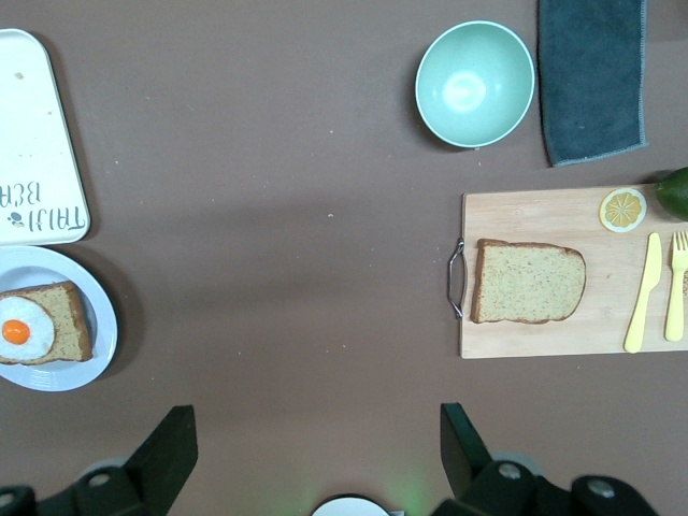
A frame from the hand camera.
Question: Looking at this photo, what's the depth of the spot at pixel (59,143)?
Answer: The depth is 54.2 centimeters.

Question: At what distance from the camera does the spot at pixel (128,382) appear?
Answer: I'd estimate 63.8 centimeters.

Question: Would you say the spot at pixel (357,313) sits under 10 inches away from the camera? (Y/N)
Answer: N

